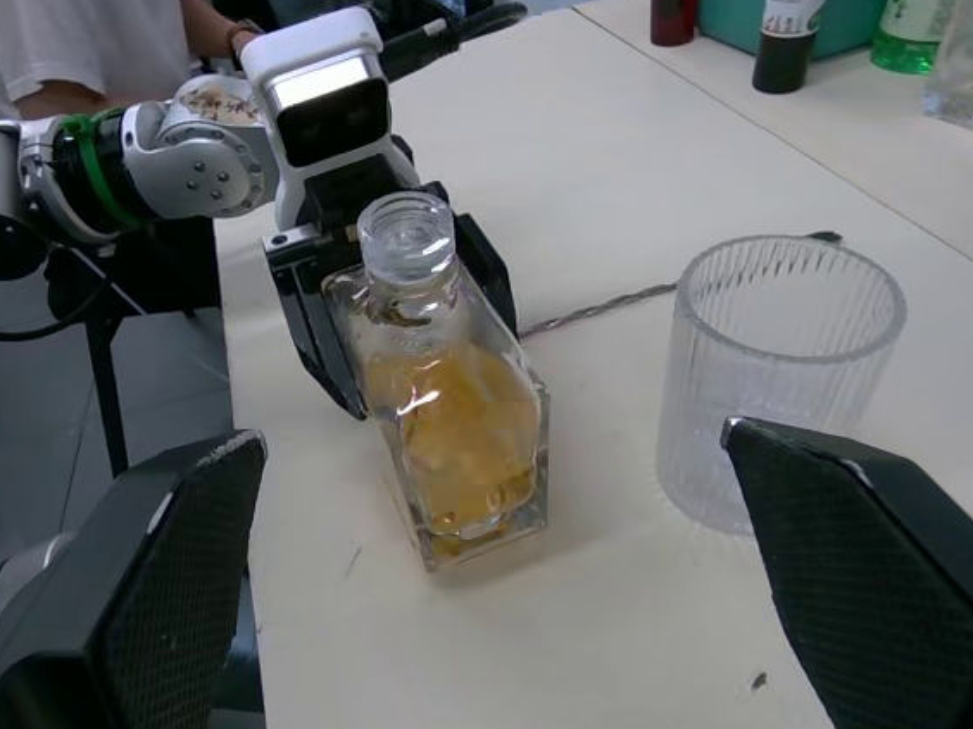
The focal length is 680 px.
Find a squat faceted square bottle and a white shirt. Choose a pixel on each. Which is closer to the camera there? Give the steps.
Squat faceted square bottle: at (456, 397), depth ~ 21.6 cm
White shirt: at (114, 40), depth ~ 86.0 cm
Compare the depths: 21.6 < 86.0
Answer: squat faceted square bottle
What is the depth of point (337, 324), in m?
0.247
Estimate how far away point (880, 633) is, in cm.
6.9
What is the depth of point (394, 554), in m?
0.276
